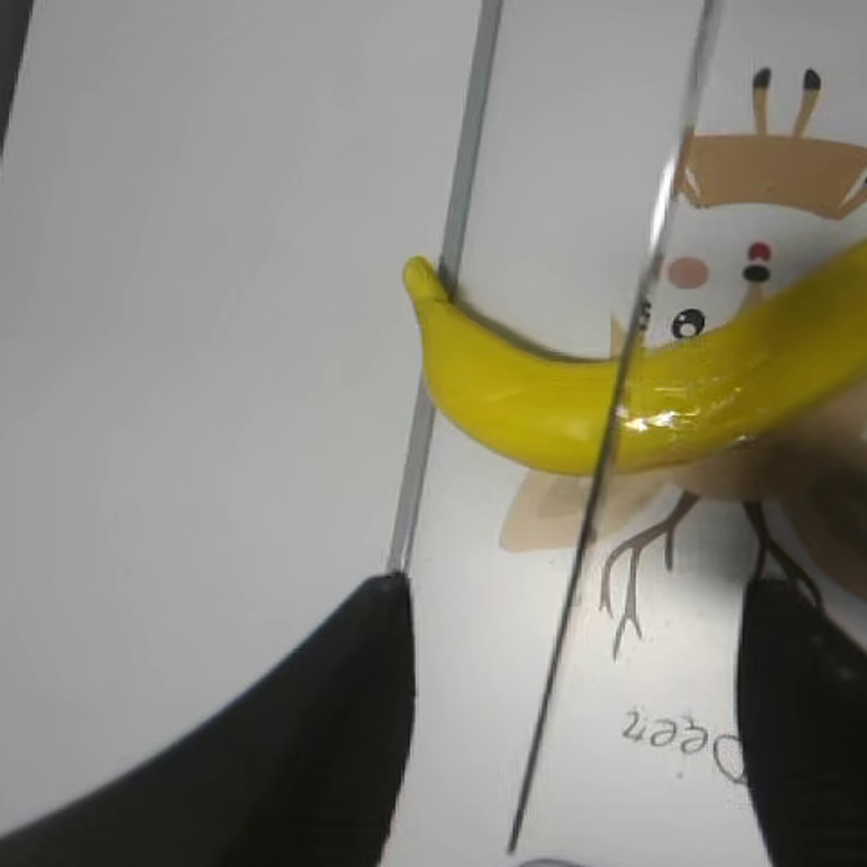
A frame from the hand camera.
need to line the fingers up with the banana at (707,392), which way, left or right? right
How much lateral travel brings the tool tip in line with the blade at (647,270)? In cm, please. 2.6 cm right
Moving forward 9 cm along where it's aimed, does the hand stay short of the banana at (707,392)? yes
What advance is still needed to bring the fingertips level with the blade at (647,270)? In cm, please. about 18.6 cm
